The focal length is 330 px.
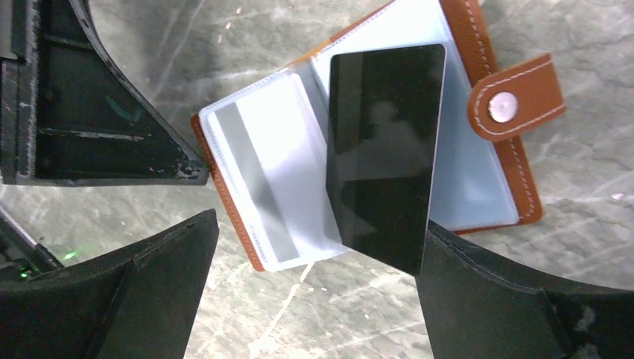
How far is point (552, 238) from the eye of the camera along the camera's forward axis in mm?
135

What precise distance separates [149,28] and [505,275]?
22.5cm

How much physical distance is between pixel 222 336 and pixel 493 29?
0.26m

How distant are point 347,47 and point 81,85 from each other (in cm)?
12.0

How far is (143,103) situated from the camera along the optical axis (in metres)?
0.16

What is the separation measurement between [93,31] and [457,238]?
0.17 meters

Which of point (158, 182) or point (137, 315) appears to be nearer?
point (137, 315)

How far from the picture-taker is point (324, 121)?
0.500ft

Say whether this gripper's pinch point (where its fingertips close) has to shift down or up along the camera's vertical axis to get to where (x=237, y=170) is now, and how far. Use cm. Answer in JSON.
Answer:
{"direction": "up", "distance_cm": 2.2}

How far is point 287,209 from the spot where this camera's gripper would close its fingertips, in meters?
0.02

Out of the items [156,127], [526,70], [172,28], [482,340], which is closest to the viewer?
[482,340]

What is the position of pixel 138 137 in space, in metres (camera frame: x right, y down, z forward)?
(-0.092, -0.020, 0.162)

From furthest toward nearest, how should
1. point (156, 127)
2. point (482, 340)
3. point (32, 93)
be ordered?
point (156, 127) → point (32, 93) → point (482, 340)

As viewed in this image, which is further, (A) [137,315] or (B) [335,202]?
(B) [335,202]

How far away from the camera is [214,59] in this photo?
184 mm

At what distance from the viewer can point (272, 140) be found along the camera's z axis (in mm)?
159

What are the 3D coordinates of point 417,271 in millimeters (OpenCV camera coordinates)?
(38, 37, 129)

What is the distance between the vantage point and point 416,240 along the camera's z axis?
0.13 m

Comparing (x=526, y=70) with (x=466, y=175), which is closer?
(x=526, y=70)

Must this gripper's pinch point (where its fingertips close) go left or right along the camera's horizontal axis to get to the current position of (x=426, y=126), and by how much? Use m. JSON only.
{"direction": "right", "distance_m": 0.043}

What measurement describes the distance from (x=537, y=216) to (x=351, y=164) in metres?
0.08

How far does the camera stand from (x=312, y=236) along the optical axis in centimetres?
16.4

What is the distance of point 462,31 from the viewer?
120 mm

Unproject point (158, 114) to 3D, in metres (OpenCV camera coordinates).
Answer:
(-0.085, -0.032, 0.166)

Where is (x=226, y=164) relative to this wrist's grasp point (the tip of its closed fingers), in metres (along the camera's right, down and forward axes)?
(-0.045, -0.026, 0.022)

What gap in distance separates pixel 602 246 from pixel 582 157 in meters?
0.04

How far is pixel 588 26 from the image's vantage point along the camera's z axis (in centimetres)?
11.3
